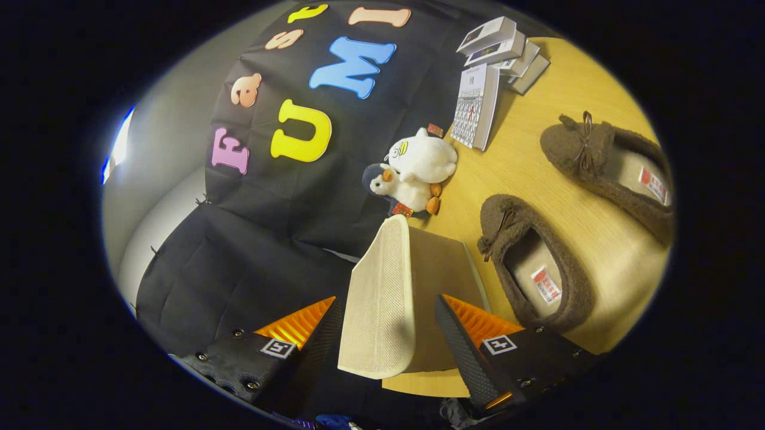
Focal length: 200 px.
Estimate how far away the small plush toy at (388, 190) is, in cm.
57.2
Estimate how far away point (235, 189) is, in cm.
92.5
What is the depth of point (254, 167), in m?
0.855
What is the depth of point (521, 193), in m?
0.270
